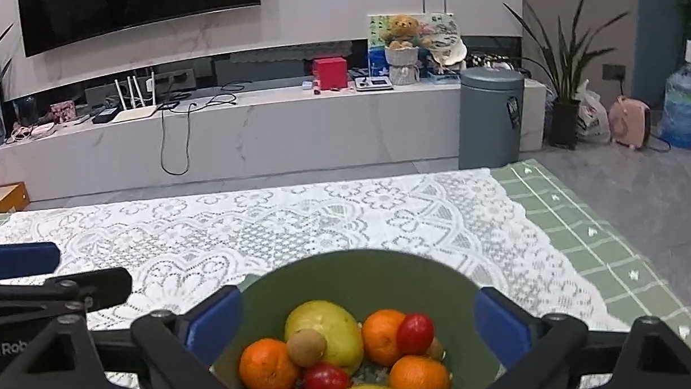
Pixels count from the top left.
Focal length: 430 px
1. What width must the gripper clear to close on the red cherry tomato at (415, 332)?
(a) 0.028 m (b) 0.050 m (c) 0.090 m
a
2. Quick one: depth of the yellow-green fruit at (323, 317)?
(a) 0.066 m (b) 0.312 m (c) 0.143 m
b
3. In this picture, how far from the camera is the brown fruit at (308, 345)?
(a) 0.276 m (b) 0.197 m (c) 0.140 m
a
